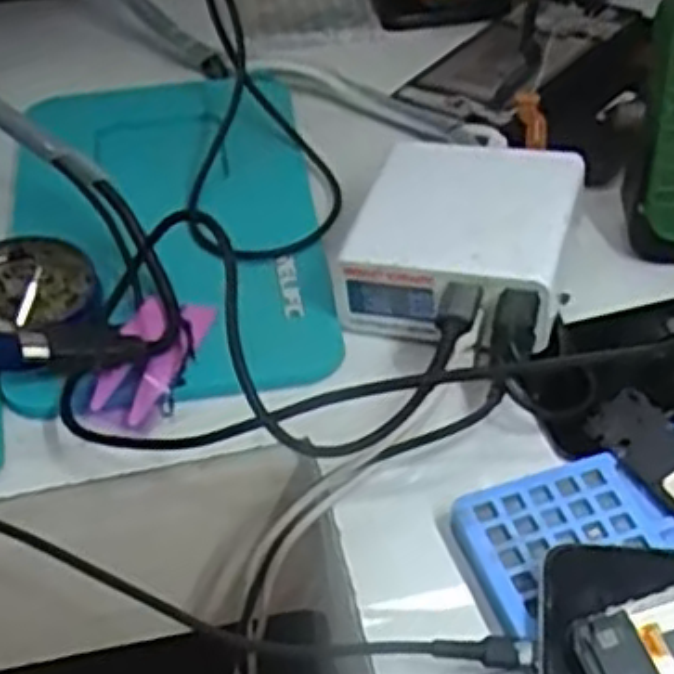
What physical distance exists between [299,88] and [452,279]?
8.70 inches

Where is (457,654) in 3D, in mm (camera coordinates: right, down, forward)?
(38, 99, 327)

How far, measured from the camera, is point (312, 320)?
0.453 meters

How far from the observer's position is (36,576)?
0.425 m

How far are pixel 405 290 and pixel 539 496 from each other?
0.106 m

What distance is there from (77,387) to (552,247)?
196 mm

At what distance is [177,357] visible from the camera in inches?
17.00

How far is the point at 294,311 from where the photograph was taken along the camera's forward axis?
457 millimetres

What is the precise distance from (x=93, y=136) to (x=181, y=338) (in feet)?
0.629

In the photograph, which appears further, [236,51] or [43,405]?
[236,51]

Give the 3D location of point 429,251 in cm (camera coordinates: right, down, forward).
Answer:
(3.6, -3.3, 42.5)

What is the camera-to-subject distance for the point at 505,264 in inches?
16.70

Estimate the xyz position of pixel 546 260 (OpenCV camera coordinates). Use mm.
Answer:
(82, -29, 425)

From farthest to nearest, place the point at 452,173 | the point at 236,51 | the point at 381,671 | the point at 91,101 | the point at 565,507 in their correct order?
the point at 91,101, the point at 236,51, the point at 452,173, the point at 565,507, the point at 381,671

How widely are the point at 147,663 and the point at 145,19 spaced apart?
14.57 inches

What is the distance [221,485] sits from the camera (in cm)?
41.4

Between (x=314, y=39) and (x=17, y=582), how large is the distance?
0.354 m

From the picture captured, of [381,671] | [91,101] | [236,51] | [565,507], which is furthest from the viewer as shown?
[91,101]

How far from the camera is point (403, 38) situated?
2.111 feet

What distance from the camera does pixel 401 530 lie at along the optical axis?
385mm

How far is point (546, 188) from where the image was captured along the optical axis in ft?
1.491

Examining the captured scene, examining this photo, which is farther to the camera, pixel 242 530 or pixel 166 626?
pixel 166 626
